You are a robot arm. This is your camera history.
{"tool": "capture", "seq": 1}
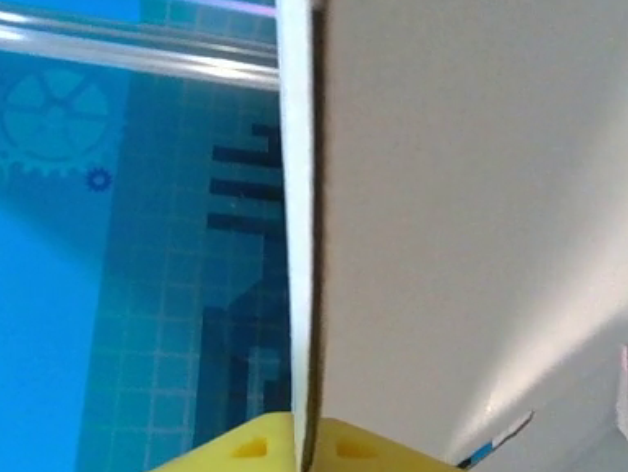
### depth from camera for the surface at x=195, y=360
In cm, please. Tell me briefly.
Maybe 67.3 centimeters.

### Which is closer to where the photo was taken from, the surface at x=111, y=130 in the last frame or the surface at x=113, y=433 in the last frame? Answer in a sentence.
Pretty sure it's the surface at x=113, y=433 in the last frame.

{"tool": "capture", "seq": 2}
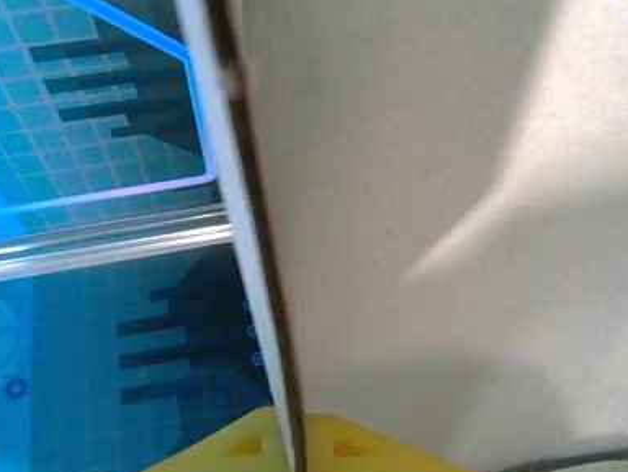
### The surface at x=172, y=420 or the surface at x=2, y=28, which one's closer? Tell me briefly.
Should be the surface at x=2, y=28.

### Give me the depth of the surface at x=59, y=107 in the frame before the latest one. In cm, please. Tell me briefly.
Roughly 72.8 centimeters from the viewpoint.

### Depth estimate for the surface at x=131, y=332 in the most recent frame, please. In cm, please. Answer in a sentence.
It's roughly 80.5 centimeters from the lens.

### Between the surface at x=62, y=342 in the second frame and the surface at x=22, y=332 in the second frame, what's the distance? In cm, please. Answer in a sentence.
The distance is about 5.7 centimeters.

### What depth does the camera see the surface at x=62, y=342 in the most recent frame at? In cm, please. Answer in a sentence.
It's about 79.6 centimeters away.

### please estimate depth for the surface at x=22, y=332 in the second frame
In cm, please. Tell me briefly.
Roughly 80.2 centimeters from the viewpoint.

